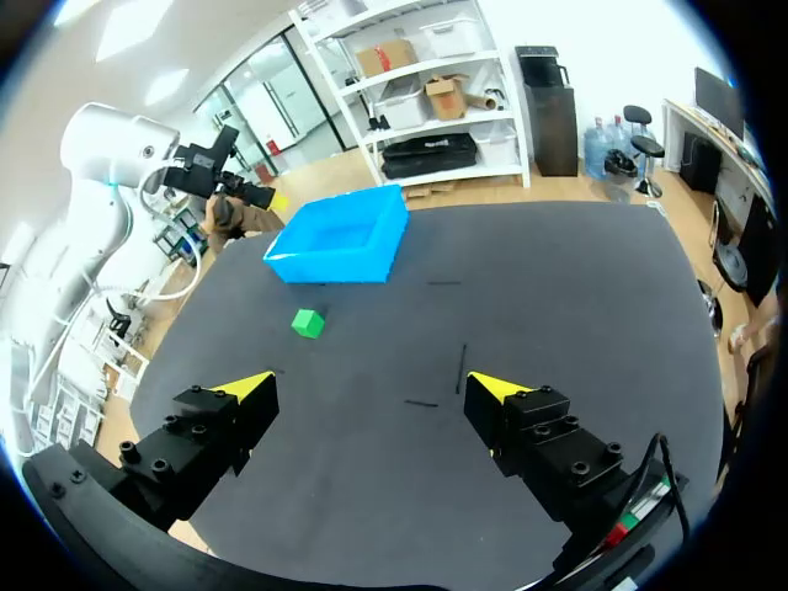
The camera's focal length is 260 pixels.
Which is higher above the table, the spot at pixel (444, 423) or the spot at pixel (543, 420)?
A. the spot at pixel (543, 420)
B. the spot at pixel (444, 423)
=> A
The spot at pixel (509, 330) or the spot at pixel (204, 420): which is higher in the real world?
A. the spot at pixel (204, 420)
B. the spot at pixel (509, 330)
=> A
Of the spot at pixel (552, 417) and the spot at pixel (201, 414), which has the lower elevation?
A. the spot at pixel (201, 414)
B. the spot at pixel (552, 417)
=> B
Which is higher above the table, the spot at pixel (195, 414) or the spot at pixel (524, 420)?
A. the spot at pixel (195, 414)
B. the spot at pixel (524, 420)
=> A
